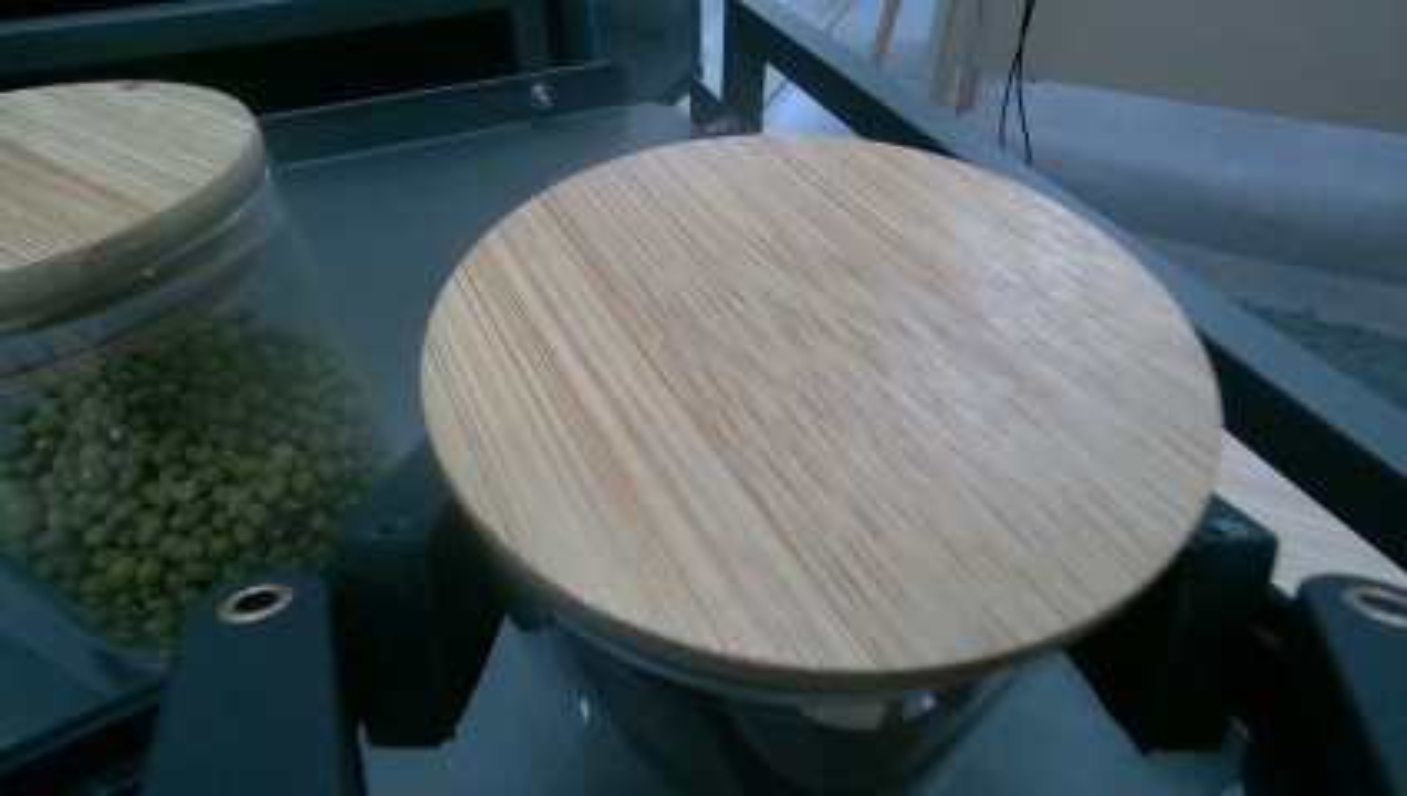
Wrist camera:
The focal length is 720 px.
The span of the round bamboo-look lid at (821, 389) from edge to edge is 5.5 centimetres.
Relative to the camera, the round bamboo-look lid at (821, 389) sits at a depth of 5.1 centimetres.
